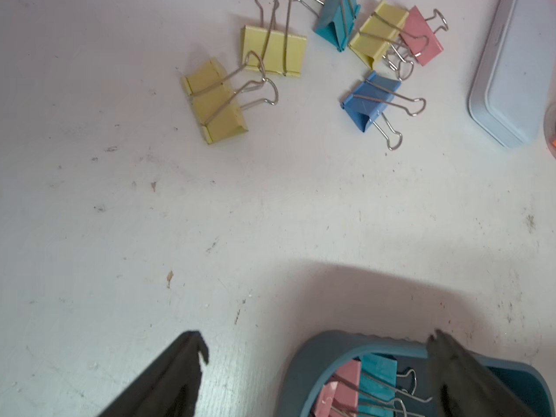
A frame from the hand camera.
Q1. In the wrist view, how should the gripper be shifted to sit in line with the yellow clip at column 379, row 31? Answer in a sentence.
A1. Aiming the tool tip at the yellow clip at column 379, row 31 without moving forward requires 6.3 cm to the right and 8.2 cm up.

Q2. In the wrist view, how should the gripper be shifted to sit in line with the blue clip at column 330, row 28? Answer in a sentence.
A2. Aiming the tool tip at the blue clip at column 330, row 28 without moving forward requires 1.7 cm to the right and 8.5 cm up.

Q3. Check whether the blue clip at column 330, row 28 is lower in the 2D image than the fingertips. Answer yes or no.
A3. No.

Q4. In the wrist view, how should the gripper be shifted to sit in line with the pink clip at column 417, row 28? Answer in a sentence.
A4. Aiming the tool tip at the pink clip at column 417, row 28 without moving forward requires 10.7 cm to the right and 8.5 cm up.

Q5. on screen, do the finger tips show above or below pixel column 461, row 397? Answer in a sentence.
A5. The finger tips appear above pixel column 461, row 397 in the picture.

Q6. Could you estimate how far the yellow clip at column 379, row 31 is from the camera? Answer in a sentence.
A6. In camera coordinates, the yellow clip at column 379, row 31 has a depth of 27.4 cm.

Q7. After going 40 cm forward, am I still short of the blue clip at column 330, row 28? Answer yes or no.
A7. No

